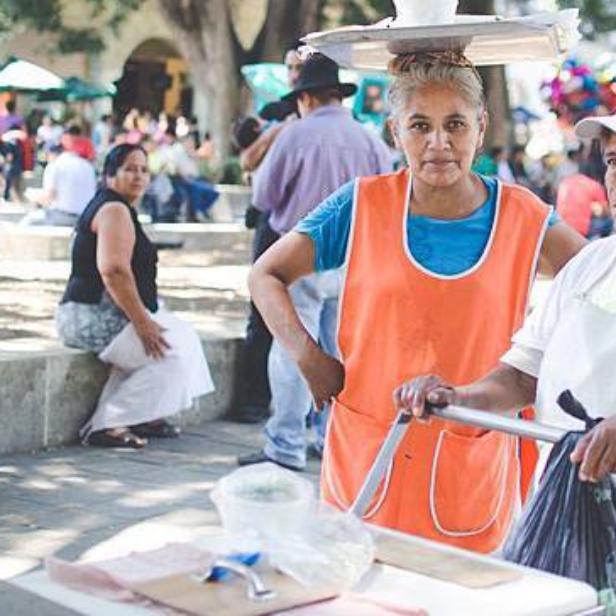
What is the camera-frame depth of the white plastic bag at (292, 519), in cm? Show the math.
Opposite edges: (213, 484), (372, 564)
True size across the view ≈ 28.7 cm
Size in the image = √((372 - 213)² + (564 - 484)²) = 178 px
Focal length ≈ 1610 px
Depth = focal length · true size / size in the image = 1610 · 28.7 / 178 = 259.6 cm
